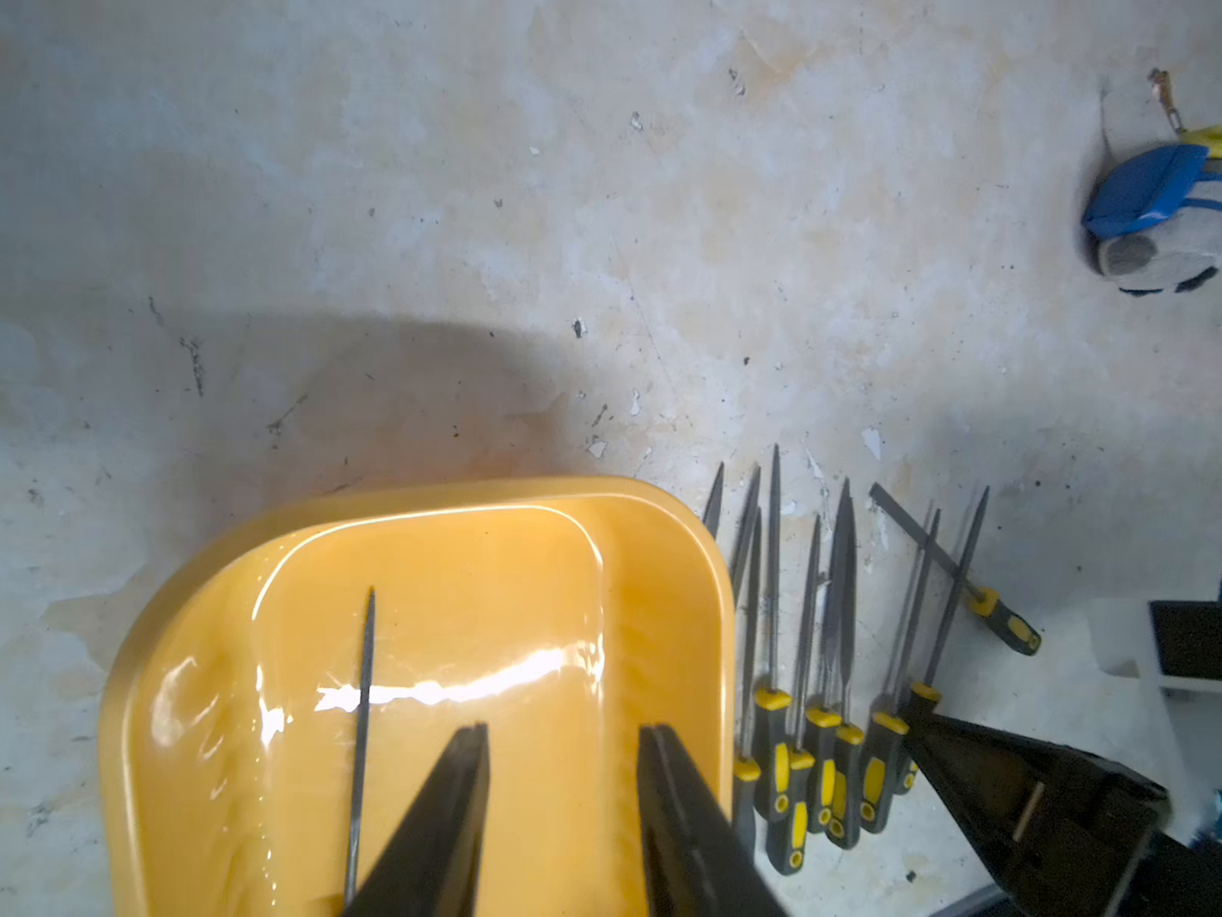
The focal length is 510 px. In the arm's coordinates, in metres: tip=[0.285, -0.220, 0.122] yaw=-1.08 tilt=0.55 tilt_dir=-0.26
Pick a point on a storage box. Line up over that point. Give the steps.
Storage box: at (496, 555)
Going straight down, the gripper lands at: (465, 578)
Offset right in the picture ≈ 0.012 m
Offset up in the picture ≈ 0.007 m
Picture right, in the arm's axes = (cos(yaw), sin(yaw)) = (cos(-1.08), sin(-1.08)) = (0.471, -0.882)
Picture up, in the arm's axes = (-sin(yaw), cos(yaw)) = (0.882, 0.471)
Move = offset right * picture right + offset up * picture up = 0.012 * (0.471, -0.882) + 0.007 * (0.882, 0.471) = (0.012, -0.007) m
New position = tip + move = (0.285, -0.220) + (0.012, -0.007) = (0.297, -0.227) m
Length of the move = sqrt(0.012^2 + (-0.007)^2) = 0.014 m
Already lined up (within 0.02 m)? 0.014 < 0.02, so yes
